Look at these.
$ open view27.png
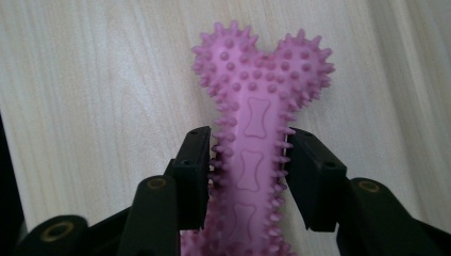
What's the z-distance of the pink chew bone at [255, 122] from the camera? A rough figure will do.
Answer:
roughly 8 cm
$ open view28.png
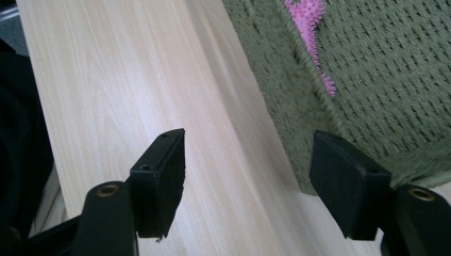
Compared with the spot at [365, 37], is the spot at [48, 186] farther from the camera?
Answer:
yes
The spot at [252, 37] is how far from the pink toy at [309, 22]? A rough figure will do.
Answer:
roughly 7 cm
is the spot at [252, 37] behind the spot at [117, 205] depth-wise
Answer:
yes
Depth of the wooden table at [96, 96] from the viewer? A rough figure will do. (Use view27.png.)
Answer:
roughly 12 cm
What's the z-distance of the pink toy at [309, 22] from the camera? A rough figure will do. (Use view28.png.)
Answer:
roughly 23 cm
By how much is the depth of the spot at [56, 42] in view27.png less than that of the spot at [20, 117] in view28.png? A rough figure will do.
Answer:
20 cm
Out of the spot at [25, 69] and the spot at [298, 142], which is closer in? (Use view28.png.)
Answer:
the spot at [298, 142]
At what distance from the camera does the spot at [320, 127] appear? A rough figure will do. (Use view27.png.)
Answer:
roughly 12 cm
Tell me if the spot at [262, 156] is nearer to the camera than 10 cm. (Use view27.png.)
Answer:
yes
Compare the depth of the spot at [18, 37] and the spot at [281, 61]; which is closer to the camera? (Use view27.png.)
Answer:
the spot at [281, 61]
